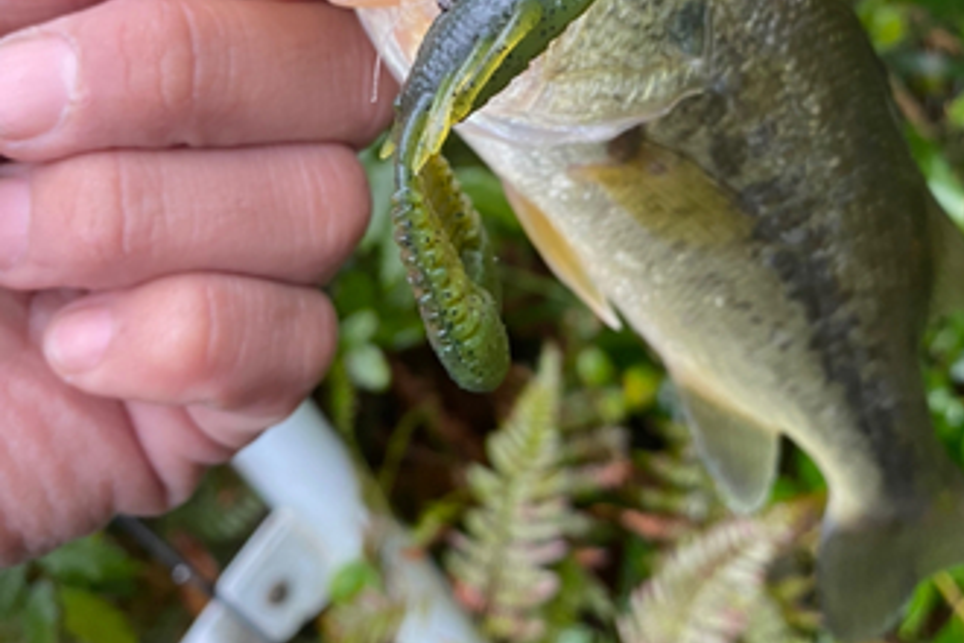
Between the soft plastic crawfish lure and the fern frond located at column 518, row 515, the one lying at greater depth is the fern frond.
